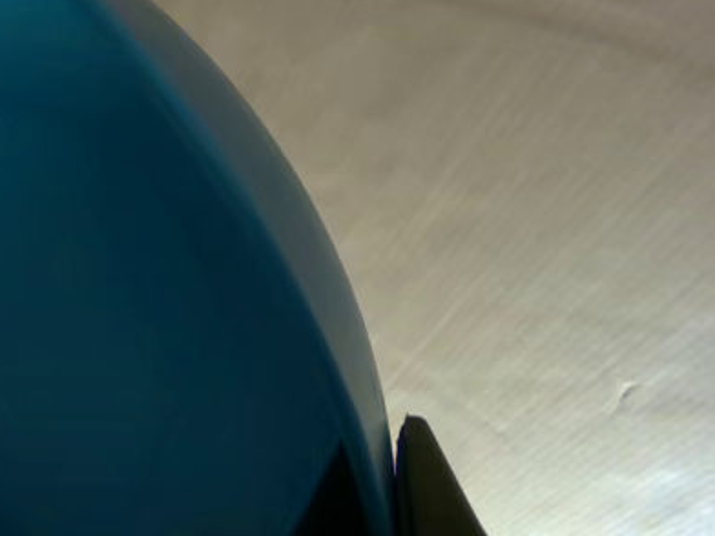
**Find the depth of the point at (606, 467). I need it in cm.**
around 37.8 centimetres

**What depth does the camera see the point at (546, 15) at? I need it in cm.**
around 27.0 centimetres

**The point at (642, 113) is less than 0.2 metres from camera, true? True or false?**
false

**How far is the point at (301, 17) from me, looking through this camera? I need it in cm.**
around 30.8 centimetres

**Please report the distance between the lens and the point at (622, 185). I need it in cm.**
around 29.3 centimetres

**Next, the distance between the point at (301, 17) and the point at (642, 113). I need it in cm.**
around 17.8 centimetres

